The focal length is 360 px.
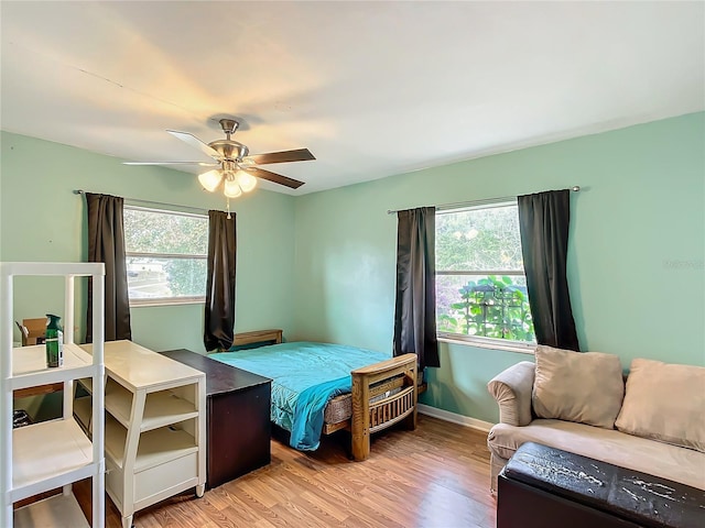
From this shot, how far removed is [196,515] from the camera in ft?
6.82

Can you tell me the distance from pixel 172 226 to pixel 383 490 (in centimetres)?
322

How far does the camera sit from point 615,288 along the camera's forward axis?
2.66m

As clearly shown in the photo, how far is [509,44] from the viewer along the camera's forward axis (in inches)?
67.0

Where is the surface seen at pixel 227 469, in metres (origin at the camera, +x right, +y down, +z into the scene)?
(-0.84, 1.39, 2.41)

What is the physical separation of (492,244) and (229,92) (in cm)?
251

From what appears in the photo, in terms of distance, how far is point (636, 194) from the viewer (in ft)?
8.47

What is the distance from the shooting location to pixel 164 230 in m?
3.77

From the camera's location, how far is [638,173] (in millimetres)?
2576

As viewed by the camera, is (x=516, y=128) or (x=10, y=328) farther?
(x=516, y=128)

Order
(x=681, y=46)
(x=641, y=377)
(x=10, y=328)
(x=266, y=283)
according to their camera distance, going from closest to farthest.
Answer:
(x=10, y=328), (x=681, y=46), (x=641, y=377), (x=266, y=283)

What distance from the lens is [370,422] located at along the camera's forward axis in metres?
2.82

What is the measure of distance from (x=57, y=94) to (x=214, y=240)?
2025 mm

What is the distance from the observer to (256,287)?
4.53 metres

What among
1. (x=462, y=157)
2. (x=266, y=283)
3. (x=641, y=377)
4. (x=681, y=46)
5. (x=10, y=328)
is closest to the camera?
(x=10, y=328)

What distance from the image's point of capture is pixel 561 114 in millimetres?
2443

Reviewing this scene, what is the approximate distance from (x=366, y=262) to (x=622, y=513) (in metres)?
3.12

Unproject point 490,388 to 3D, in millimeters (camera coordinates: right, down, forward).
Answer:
(945, 855, 2438)

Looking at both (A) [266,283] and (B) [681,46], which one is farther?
(A) [266,283]

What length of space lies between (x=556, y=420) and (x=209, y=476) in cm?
233

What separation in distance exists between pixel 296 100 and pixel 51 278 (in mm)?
2613

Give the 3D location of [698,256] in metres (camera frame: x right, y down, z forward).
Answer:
(2.29, -0.05, 2.36)
